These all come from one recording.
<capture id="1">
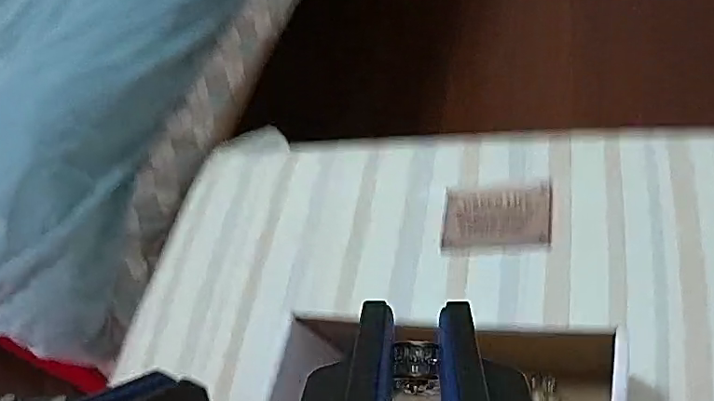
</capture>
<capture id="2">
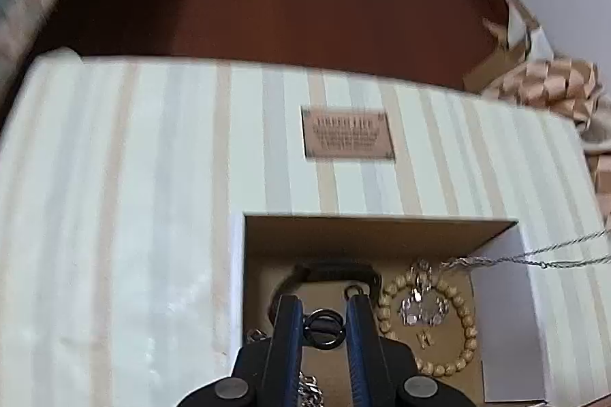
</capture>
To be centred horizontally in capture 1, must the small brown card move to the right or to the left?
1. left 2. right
1
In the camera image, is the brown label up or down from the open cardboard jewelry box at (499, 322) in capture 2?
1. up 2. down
1
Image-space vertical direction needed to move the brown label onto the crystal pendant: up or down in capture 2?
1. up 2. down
2
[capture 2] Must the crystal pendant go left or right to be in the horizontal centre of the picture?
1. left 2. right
1
